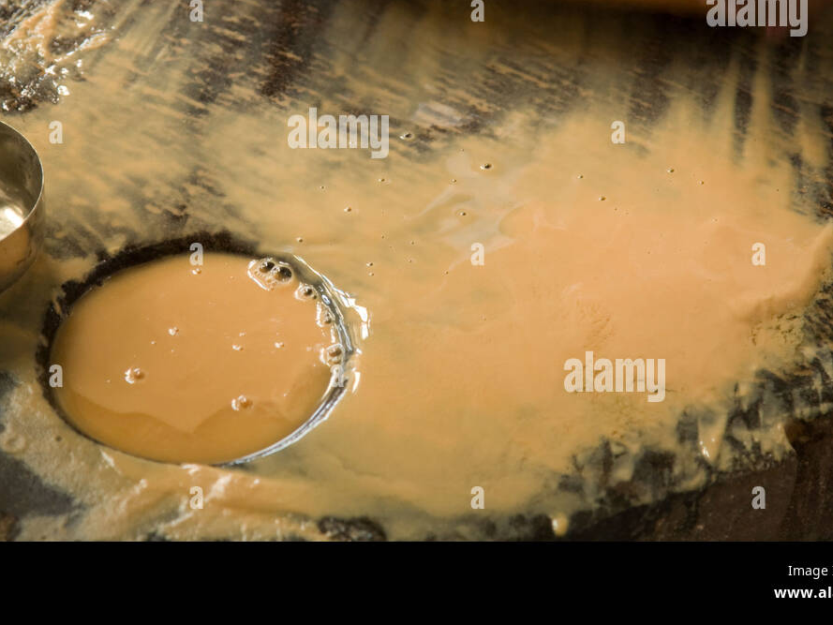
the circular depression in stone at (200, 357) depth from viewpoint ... 0.784 m
